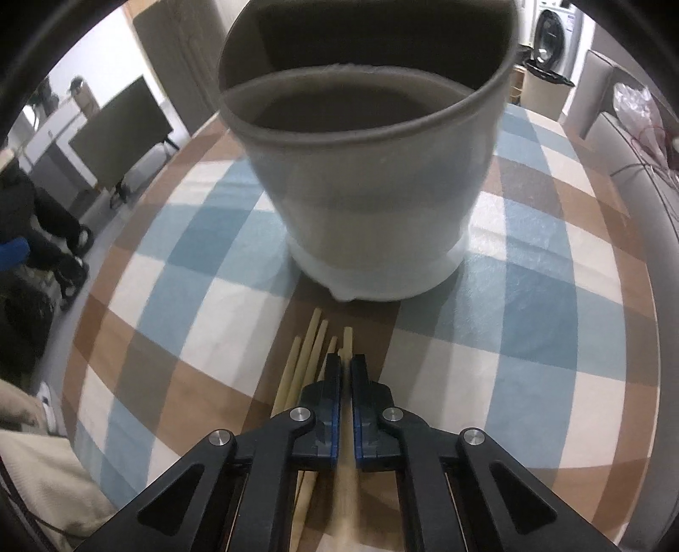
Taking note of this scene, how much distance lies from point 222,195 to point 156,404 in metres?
0.185

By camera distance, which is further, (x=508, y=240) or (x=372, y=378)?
(x=508, y=240)

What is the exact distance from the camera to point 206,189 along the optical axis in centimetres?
21.8

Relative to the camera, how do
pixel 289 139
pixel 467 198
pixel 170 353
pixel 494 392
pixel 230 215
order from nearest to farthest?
1. pixel 289 139
2. pixel 467 198
3. pixel 494 392
4. pixel 170 353
5. pixel 230 215

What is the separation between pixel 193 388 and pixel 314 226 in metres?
0.131

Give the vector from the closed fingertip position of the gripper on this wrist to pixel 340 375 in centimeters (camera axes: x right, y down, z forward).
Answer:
(-0.4, -0.2, -2.1)

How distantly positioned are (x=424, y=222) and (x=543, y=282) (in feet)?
0.405

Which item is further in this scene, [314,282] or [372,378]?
[314,282]

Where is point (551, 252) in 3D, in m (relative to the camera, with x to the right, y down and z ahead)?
(0.155, -0.032, 0.152)

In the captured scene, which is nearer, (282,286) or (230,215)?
(282,286)

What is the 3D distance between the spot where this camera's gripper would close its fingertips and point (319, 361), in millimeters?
20

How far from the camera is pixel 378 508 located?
0.104 m

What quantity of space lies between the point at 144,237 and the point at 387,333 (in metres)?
0.252

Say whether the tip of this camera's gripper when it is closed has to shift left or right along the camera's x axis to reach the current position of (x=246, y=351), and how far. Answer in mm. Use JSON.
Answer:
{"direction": "left", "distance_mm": 62}

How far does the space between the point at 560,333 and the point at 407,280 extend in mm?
115

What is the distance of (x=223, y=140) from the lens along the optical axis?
0.258m

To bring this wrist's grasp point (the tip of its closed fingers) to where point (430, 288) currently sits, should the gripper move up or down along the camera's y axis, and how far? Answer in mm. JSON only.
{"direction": "up", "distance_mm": 40}

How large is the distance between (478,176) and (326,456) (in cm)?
10.3

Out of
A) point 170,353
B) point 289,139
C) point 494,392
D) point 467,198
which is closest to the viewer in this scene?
point 289,139

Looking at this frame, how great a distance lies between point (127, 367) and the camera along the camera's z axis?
15.1 centimetres

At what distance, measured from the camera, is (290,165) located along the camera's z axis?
0.068 m

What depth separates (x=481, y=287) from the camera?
0.486 ft

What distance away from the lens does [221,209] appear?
7.93 inches

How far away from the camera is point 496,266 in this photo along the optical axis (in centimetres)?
15.3

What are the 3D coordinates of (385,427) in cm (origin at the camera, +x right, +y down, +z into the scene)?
(1.2, 4.2, 7.5)

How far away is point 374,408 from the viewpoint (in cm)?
8.5

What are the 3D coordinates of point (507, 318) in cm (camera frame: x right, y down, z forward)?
(9.8, 1.4, 13.8)
